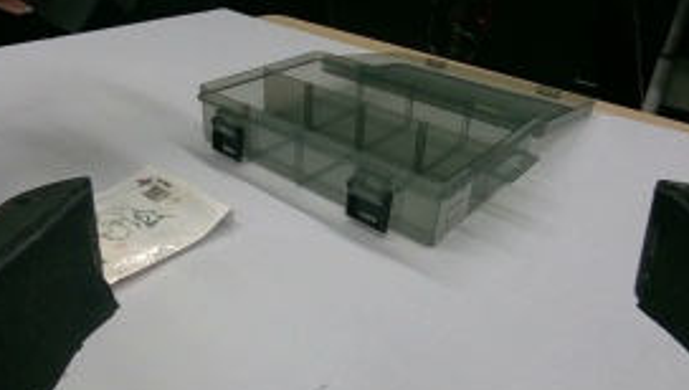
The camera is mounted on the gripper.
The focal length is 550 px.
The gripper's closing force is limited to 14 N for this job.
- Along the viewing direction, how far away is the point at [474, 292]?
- Around 27.3 cm.
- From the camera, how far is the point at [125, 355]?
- Around 22.6 cm.
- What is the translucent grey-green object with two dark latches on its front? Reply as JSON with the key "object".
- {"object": "compartment storage box"}
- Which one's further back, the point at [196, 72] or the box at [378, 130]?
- The point at [196, 72].
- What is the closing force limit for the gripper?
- The gripper's closing force is limited to 14 N.
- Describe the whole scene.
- An open, translucent plastic box with divided compartments sits on a white tabletop, with its lid folded back behind it. A small, flat, pale packet with dark printing lies to its left. Dark gripper fingers come in from the left and right edges, and the background is mostly dark.
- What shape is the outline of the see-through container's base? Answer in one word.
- Rectangular
